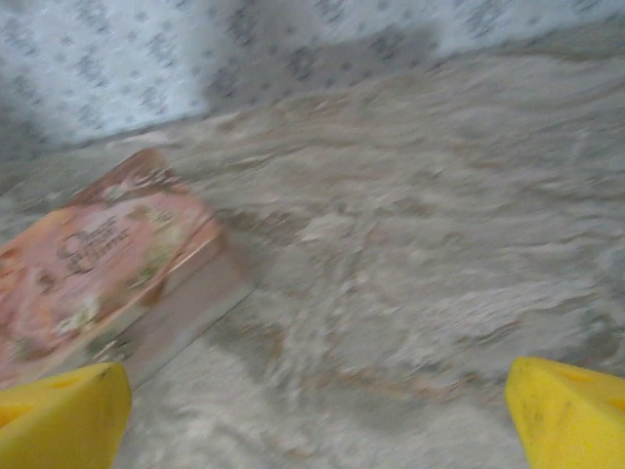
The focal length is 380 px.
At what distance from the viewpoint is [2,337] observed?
286mm

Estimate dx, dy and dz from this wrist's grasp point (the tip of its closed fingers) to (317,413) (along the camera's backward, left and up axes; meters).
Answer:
(-0.185, -0.001, -0.096)

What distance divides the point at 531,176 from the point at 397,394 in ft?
0.754

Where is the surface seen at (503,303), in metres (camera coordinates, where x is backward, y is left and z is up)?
(-0.288, -0.144, -0.053)

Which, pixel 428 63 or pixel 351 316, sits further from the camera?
pixel 428 63

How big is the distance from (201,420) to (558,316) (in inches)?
11.04

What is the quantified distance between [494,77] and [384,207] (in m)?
0.217

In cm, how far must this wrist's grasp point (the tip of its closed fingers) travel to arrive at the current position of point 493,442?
20.6

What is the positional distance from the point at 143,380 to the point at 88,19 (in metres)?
0.410

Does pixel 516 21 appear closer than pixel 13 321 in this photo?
No

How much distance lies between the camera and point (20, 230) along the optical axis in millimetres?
518

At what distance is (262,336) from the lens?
32.8 cm

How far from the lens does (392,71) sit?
468mm

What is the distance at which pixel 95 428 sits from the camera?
0.269 feet

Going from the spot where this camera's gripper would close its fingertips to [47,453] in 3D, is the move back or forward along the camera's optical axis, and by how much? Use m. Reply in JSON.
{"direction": "back", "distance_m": 0.025}

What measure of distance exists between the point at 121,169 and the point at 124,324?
166mm

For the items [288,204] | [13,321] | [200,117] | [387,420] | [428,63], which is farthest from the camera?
[200,117]

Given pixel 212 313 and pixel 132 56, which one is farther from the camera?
pixel 132 56

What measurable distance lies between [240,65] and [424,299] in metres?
0.360

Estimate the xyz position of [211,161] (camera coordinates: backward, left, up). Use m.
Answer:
(-0.476, 0.129, 0.090)

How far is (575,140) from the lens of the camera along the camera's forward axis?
14.01 inches

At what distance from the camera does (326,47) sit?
44.9 centimetres

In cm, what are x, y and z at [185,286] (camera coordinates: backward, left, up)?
(-29.4, 10.0, -4.1)

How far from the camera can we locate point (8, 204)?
568 millimetres

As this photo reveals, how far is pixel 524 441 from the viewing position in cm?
8.9

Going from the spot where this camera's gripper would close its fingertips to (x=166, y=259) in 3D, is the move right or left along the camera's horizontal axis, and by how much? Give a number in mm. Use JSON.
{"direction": "left", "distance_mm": 111}

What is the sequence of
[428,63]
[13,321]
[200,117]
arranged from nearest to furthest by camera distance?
[13,321], [428,63], [200,117]
